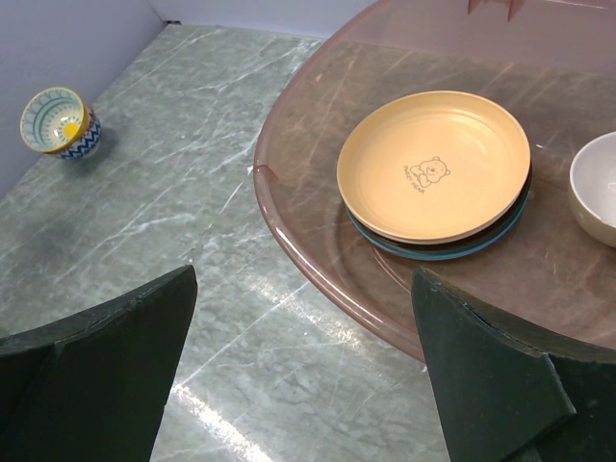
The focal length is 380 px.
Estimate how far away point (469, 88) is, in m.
0.52
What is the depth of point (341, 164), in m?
0.44
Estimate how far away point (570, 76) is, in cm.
47.7
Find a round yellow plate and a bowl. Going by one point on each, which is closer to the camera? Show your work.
Round yellow plate: at (435, 164), depth: about 42.6 cm
Bowl: at (593, 167), depth: about 35.1 cm
Compare the depths: 35.1 < 42.6
Answer: bowl
